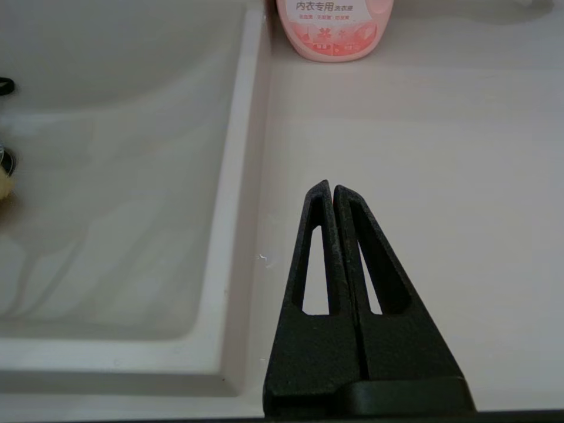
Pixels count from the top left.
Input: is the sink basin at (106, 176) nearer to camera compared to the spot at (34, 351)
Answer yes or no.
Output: no
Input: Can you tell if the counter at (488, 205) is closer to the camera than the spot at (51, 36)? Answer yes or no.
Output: yes
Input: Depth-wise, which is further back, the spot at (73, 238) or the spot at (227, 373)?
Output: the spot at (73, 238)
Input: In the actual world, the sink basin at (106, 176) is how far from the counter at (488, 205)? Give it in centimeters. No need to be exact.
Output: 36 cm
